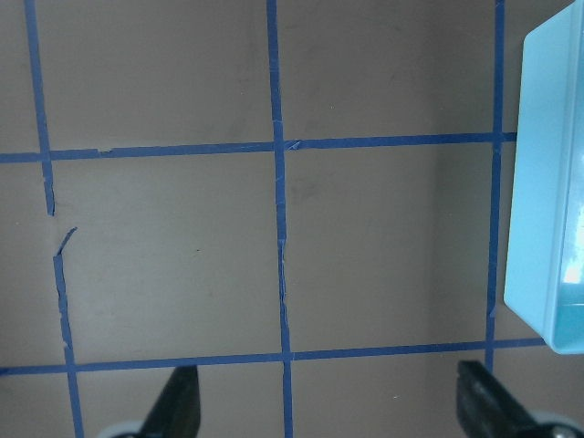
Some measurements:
**What's the z-distance of the bin seen at (x=534, y=182) from the camera, in inches?**
Estimated at 16.6 inches.

**What's the z-distance of the spot at pixel (x=122, y=193) from the camera, in inches?**
Estimated at 17.9 inches.

**What's the z-distance of the spot at pixel (x=359, y=301) from the camera, in inches?**
Estimated at 19.0 inches.

**What's the z-distance of the spot at pixel (x=10, y=301) from the camera, in inches?**
Estimated at 18.5 inches.

